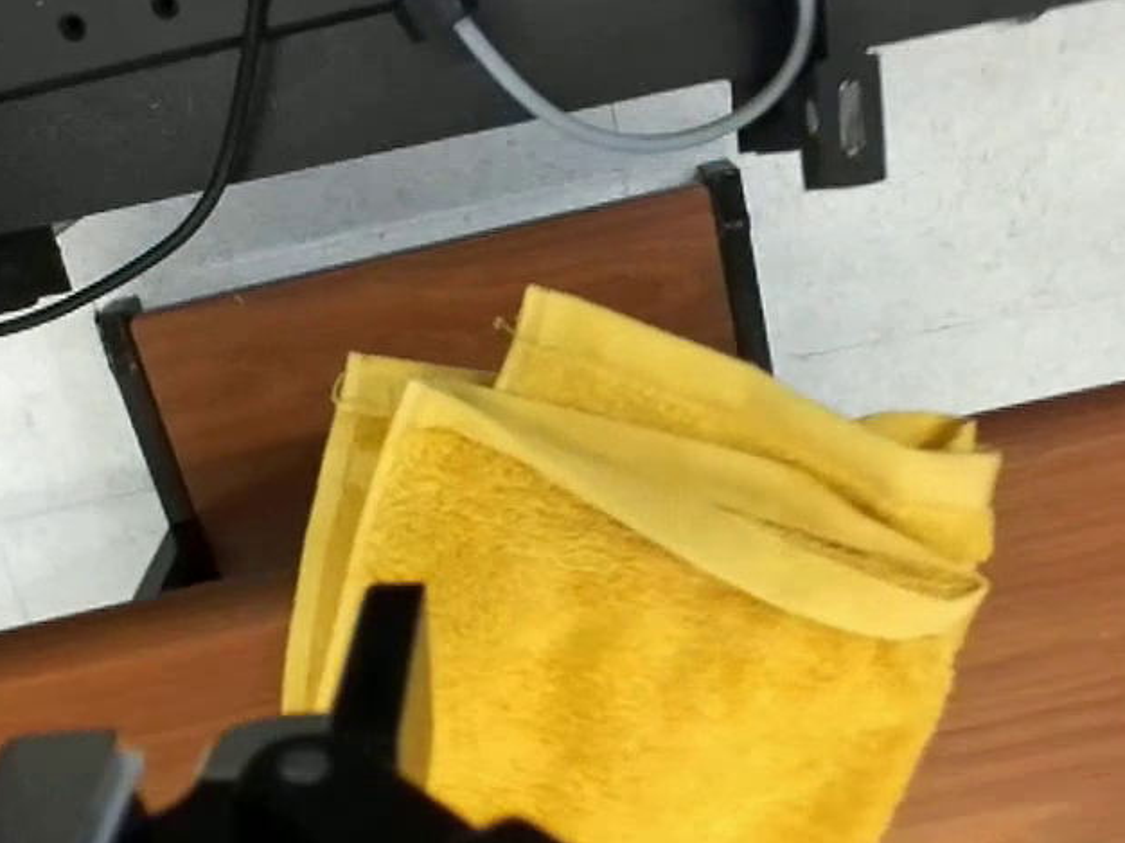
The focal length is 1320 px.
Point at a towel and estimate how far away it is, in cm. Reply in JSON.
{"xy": [655, 705], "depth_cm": 35.6}
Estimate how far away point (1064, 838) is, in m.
0.428
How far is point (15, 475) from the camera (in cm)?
113.3
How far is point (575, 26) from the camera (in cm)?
34.2
